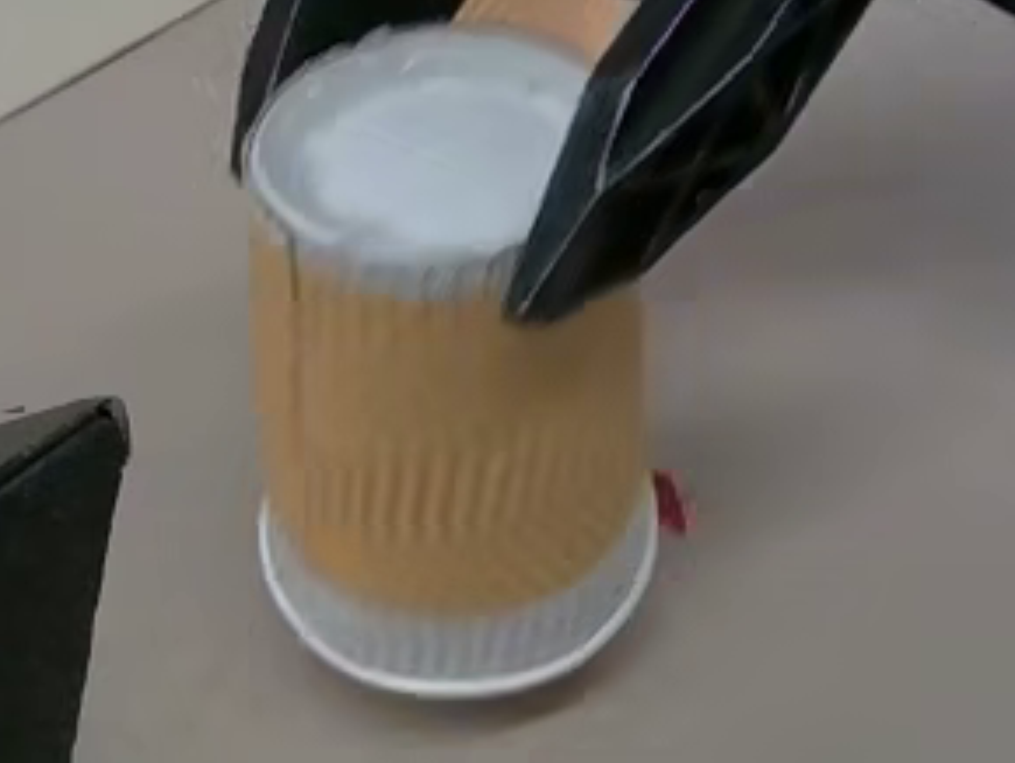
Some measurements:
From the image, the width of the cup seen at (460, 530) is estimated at 57 millimeters.
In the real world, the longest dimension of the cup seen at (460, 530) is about 104 millimeters.
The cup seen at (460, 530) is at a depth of 207 millimeters.
